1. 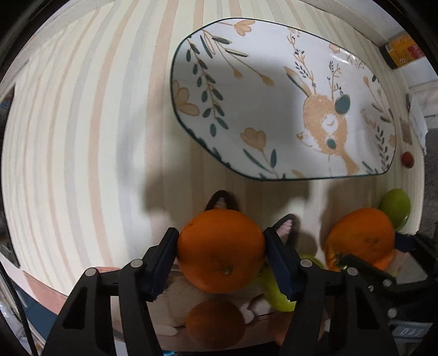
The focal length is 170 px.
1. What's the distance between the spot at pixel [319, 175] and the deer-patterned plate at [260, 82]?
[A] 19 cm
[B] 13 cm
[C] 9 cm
C
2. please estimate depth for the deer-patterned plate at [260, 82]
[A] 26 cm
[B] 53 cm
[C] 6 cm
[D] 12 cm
D
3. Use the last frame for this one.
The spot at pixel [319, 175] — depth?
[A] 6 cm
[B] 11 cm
B
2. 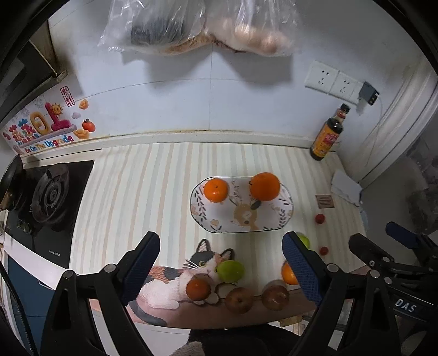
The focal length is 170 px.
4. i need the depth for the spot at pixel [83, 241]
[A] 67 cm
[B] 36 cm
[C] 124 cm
B
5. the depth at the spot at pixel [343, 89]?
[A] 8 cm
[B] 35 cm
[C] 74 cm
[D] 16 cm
B
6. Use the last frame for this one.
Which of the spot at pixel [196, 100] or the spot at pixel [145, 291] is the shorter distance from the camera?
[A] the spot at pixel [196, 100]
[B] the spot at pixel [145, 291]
B
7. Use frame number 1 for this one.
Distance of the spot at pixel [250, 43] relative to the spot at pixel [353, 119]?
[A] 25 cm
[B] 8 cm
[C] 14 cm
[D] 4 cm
C
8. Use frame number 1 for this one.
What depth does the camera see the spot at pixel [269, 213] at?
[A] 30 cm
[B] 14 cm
B
